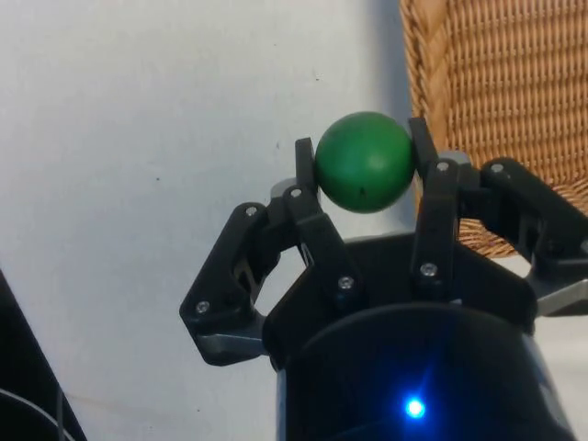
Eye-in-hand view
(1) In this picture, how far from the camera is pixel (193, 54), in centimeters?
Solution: 44
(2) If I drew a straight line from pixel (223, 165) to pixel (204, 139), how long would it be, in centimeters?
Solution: 3
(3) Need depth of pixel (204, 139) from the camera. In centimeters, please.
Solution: 48
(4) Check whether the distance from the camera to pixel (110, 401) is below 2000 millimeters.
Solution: Yes.
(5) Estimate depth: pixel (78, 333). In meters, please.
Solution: 0.62
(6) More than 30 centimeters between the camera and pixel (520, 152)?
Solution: Yes.
